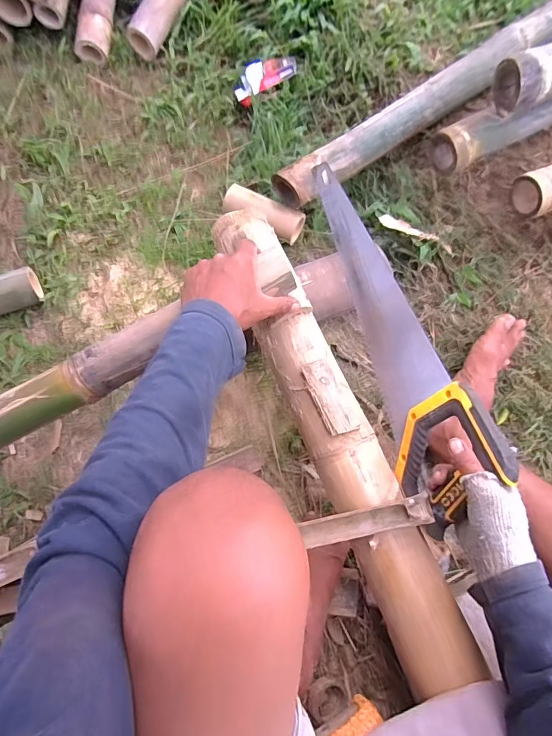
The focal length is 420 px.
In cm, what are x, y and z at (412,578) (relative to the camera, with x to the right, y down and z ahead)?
(15.6, 23.9, 48.1)

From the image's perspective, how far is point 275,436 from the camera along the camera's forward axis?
679 mm

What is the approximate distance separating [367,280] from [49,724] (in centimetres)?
56.4

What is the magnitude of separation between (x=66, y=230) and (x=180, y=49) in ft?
1.751

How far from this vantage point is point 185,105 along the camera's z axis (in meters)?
0.912

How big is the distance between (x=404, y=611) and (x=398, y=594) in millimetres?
19

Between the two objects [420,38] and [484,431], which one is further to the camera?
[420,38]

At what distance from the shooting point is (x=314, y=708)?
1.823ft

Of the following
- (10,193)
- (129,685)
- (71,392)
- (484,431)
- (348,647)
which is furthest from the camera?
(10,193)

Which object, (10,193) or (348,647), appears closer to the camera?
(348,647)

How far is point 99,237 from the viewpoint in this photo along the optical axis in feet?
2.652

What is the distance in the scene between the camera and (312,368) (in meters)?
0.549

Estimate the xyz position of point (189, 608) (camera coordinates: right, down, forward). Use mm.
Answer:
(-42, 116, 204)

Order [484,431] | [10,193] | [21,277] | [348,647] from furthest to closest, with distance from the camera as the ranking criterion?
[10,193] → [21,277] → [348,647] → [484,431]

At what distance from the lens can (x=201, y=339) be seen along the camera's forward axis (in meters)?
0.425

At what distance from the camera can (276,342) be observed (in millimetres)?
585

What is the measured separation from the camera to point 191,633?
20.4cm

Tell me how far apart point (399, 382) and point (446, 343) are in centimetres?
22.6

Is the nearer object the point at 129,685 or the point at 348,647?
the point at 129,685

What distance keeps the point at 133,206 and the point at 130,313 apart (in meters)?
0.239

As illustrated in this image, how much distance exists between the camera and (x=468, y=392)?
0.476m

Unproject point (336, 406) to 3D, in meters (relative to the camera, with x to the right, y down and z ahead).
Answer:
(0.076, 0.048, 0.529)

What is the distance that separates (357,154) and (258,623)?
0.749 m
